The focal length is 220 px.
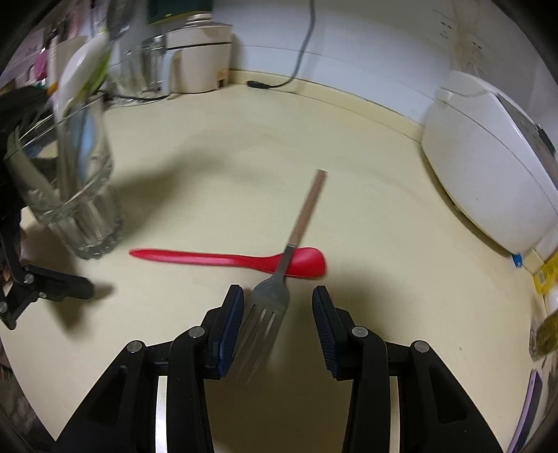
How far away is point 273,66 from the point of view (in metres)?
0.434

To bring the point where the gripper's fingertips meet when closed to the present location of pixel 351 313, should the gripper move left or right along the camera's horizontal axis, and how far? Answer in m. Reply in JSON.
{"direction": "right", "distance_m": 0.050}

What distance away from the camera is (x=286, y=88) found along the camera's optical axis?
1.515 ft

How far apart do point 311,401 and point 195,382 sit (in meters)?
0.080

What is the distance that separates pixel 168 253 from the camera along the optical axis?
0.467 feet

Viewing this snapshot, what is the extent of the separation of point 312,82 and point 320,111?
134 mm

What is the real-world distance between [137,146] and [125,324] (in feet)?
0.823

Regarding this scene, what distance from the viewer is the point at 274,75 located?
17.68 inches

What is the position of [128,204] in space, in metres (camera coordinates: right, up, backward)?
(-0.142, 0.032, -0.171)

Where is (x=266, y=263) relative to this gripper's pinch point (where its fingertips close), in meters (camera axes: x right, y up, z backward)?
(-0.007, 0.019, -0.017)

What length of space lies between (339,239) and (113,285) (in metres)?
0.181

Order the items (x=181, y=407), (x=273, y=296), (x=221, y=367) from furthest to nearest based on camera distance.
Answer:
(x=273, y=296)
(x=221, y=367)
(x=181, y=407)

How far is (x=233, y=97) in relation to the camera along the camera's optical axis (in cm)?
39.9

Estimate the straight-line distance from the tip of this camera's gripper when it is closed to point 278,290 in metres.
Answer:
0.008

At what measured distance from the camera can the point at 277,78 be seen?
452 millimetres

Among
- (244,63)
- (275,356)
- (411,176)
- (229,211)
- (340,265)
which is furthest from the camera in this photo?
(244,63)

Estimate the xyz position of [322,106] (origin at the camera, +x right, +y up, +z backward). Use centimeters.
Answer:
(10.8, 30.7, -42.6)

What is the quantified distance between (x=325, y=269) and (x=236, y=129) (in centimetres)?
24.7

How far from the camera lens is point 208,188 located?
0.195 m

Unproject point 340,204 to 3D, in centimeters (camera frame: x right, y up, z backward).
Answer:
(6.3, 3.3, -20.3)

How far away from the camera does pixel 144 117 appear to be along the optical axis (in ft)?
1.020

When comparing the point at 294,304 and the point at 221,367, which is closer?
the point at 221,367

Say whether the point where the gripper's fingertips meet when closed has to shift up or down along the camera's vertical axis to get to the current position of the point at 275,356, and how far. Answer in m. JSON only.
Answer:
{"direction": "down", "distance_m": 0.032}

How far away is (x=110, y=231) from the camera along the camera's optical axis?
0.433 feet

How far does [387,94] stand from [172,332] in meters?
0.587

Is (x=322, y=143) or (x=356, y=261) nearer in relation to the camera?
(x=356, y=261)
